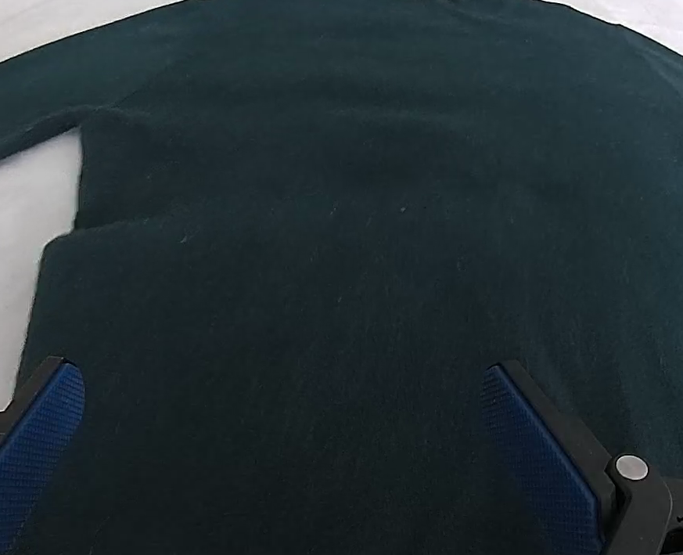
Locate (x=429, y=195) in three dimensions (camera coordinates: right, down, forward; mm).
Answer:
(56, -50, 295)

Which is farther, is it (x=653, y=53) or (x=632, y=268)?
(x=653, y=53)

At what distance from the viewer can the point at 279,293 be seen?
249 mm

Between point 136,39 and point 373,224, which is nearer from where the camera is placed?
point 373,224

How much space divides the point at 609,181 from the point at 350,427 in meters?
0.258

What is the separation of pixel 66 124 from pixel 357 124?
220mm

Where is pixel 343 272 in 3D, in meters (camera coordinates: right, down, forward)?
(0.001, -0.003, 0.258)

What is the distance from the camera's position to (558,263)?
0.269 metres

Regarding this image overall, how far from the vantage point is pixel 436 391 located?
8.66 inches

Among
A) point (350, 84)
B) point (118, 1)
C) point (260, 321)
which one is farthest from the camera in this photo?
point (118, 1)

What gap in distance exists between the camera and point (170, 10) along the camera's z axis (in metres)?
0.403

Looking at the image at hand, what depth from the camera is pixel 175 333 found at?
0.229m

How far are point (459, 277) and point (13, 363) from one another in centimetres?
25.2

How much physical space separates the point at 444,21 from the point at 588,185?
0.745 feet

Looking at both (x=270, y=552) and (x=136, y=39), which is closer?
(x=270, y=552)

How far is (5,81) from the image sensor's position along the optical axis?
333 millimetres

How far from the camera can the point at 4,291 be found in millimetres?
244

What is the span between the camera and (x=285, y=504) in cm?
18.4

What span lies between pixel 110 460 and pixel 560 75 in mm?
445

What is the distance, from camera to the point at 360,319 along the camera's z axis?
9.50 inches

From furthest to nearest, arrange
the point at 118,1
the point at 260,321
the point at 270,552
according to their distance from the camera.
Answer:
1. the point at 118,1
2. the point at 260,321
3. the point at 270,552

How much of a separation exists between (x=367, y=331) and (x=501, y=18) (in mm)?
388

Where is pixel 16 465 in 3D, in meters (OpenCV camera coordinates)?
(-0.062, 0.039, 0.074)
